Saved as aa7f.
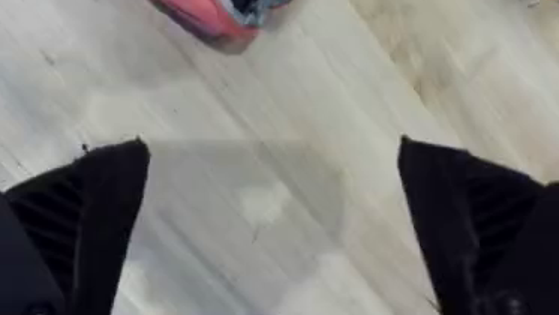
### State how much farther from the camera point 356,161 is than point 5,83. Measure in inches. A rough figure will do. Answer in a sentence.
In this image, point 356,161 is behind point 5,83 by roughly 3 in.

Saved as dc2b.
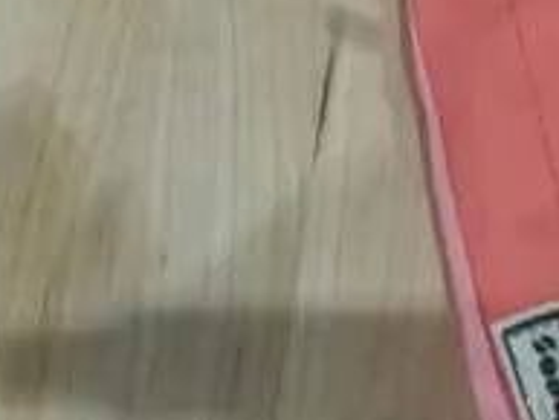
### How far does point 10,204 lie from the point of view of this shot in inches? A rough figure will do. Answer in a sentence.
The camera is separated from point 10,204 by 11 in.

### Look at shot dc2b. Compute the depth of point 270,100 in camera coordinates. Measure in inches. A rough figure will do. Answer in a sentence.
The estimated depth of point 270,100 from the camera is 11 in.

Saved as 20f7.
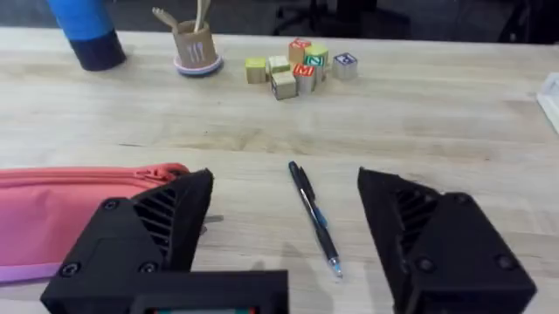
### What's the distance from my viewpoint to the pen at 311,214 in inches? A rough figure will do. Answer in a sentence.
The estimated depth of the pen at 311,214 from the camera is 13 in.

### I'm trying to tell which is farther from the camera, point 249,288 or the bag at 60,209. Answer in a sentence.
For point 249,288 versus the bag at 60,209, the deeper object is the bag at 60,209.

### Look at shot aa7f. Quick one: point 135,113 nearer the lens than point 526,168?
yes

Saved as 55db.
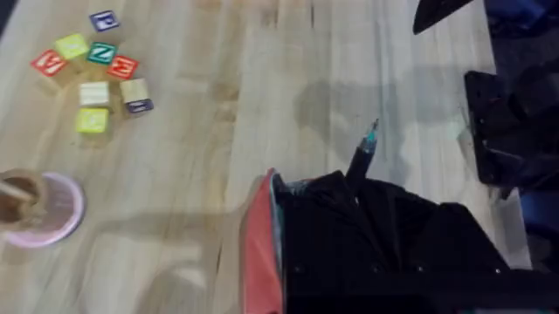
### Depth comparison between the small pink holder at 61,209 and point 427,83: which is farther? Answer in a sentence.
As for the small pink holder at 61,209 and point 427,83, the farther away is point 427,83.

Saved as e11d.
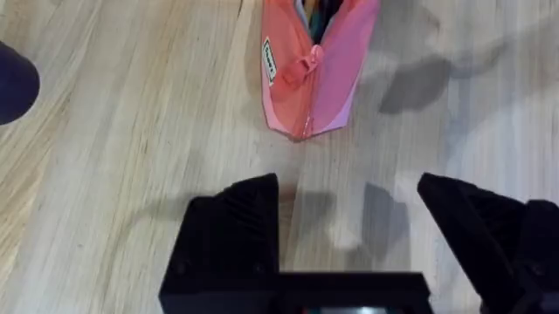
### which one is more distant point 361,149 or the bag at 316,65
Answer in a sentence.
Comparing the bag at 316,65 and point 361,149, the more distant object is point 361,149.

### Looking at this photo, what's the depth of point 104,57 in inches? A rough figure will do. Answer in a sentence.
The camera depth at point 104,57 is 12 in.

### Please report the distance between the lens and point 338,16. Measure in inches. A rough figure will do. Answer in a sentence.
Seen from the camera, point 338,16 lies at a depth of 9 in.

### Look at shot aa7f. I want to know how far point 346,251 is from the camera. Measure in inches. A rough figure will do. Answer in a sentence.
The camera depth at point 346,251 is 18 in.

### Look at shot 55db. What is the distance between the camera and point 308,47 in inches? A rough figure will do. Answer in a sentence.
The depth of point 308,47 is 20 in.

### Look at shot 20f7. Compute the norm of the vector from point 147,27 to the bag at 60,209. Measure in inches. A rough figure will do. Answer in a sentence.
The distance separating point 147,27 and the bag at 60,209 is roughly 110 in.

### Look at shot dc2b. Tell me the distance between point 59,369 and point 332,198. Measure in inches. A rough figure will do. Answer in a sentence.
The real-world distance between point 59,369 and point 332,198 is approximately 3 in.

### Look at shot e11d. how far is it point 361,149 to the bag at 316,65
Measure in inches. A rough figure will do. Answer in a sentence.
Measured point to point, point 361,149 and the bag at 316,65 are 5 in apart.

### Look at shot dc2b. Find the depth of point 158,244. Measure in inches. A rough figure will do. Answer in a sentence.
The distance from the camera to point 158,244 is 11 in.

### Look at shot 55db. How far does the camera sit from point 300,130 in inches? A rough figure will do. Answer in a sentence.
From the lens, point 300,130 is about 18 in away.

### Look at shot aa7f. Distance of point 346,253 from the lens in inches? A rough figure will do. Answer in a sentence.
The camera sees point 346,253 at a depth of 18 in.

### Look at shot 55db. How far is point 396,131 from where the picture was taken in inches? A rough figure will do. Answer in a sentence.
The z-distance from the camera to point 396,131 is 19 in.

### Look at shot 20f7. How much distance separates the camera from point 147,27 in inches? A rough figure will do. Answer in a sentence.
Seen from the camera, point 147,27 lies at a depth of 105 in.

